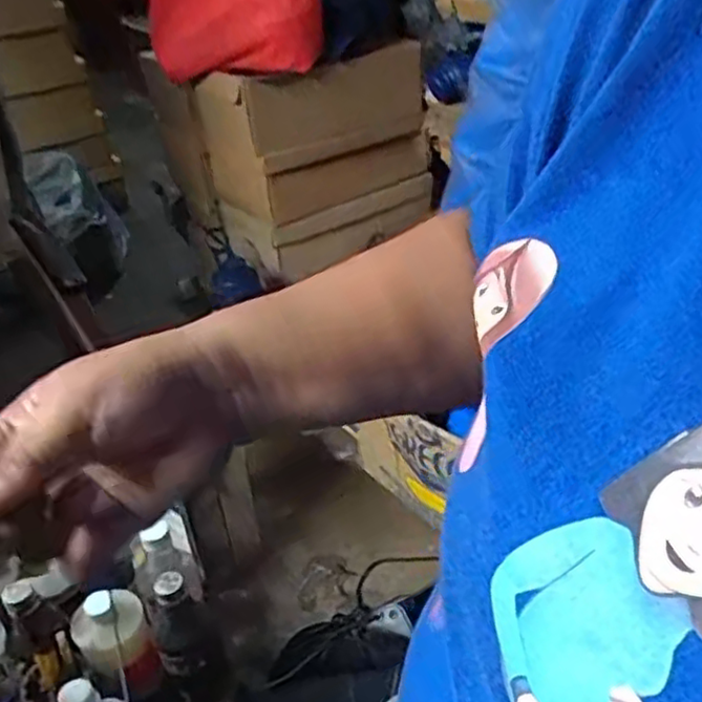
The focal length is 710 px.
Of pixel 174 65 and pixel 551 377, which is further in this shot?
pixel 174 65

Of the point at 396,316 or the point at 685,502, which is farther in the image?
the point at 396,316

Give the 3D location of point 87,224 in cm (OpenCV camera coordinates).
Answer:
(-55.0, -26.0, 155.8)

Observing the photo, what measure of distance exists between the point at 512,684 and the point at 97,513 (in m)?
0.211

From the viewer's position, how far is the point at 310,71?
104.1 cm

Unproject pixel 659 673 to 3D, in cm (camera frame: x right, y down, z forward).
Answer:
(6.5, 6.8, 14.0)

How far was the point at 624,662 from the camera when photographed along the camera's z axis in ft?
0.473

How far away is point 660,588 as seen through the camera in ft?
0.481

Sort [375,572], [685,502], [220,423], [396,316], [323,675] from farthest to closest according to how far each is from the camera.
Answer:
[375,572] → [323,675] → [396,316] → [220,423] → [685,502]

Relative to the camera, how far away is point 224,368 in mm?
330

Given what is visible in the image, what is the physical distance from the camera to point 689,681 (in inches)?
5.35

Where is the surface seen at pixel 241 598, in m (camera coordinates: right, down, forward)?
(-0.143, 0.331, 0.919)

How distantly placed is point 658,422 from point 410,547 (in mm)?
829

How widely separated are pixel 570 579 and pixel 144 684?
2.426ft

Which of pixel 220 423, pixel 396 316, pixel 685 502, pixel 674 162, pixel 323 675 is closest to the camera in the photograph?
pixel 685 502

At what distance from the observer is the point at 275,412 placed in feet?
1.103

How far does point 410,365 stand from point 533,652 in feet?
0.691

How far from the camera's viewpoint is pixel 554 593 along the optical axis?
0.159 meters

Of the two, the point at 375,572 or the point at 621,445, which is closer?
the point at 621,445

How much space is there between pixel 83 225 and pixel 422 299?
134.7cm

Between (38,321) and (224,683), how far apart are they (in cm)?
95.4

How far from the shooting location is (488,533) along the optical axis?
0.591 feet

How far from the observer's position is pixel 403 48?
46.15 inches
